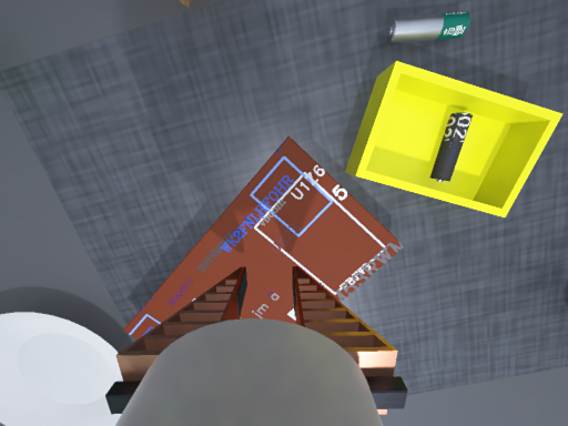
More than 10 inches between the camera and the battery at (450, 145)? no
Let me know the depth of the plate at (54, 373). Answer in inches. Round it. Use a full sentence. The plate at (54, 373) is at a depth of 10 inches.
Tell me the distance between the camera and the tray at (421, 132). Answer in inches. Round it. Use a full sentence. In camera coordinates, the tray at (421, 132) has a depth of 7 inches.
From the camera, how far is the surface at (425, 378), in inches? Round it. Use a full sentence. The surface at (425, 378) is at a depth of 10 inches.
